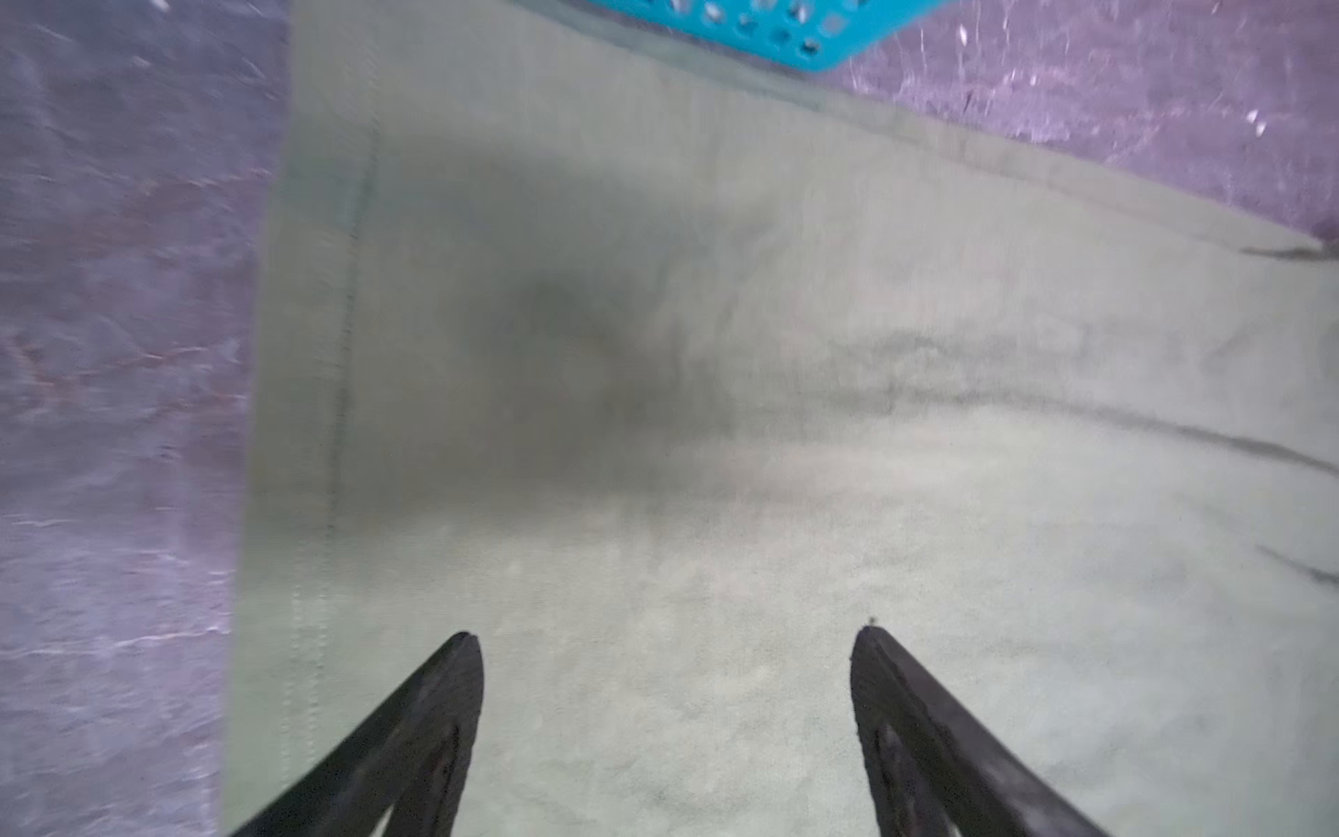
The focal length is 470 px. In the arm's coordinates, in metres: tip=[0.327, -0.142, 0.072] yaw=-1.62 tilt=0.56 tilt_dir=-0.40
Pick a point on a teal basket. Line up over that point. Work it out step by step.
Teal basket: pixel (802, 33)
Spot straight below the gripper: (624, 581)
Offset right in the picture ~ 0.054 m
Offset up in the picture ~ 0.165 m
Picture right, in the arm's axes = (cos(yaw), sin(yaw)) = (cos(-1.62), sin(-1.62)) = (-0.049, -0.999)
Picture up, in the arm's axes = (-sin(yaw), cos(yaw)) = (0.999, -0.049)
Move = offset right * picture right + offset up * picture up = 0.054 * (-0.049, -0.999) + 0.165 * (0.999, -0.049) = (0.162, -0.062) m
New position = tip + move = (0.327, -0.142) + (0.162, -0.062) = (0.489, -0.204) m
Length of the move = sqrt(0.162**2 + (-0.062)**2) = 0.173 m
Lined up already (within 0.02 m)? 0.173 >= 0.02, so no
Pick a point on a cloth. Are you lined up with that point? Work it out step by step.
Cloth: pixel (727, 361)
Spot straight below the gripper: (624, 581)
Offset right in the picture ~ 0.036 m
Offset up in the picture ~ 0.069 m
Picture right, in the arm's axes = (cos(yaw), sin(yaw)) = (cos(-1.62), sin(-1.62)) = (-0.049, -0.999)
Picture up, in the arm's axes = (-sin(yaw), cos(yaw)) = (0.999, -0.049)
Move = offset right * picture right + offset up * picture up = 0.036 * (-0.049, -0.999) + 0.069 * (0.999, -0.049) = (0.067, -0.039) m
New position = tip + move = (0.327, -0.142) + (0.067, -0.039) = (0.394, -0.181) m
Length of the move = sqrt(0.067**2 + (-0.039)**2) = 0.078 m
Lined up (within 0.02 m)? 0.078 >= 0.02, so no
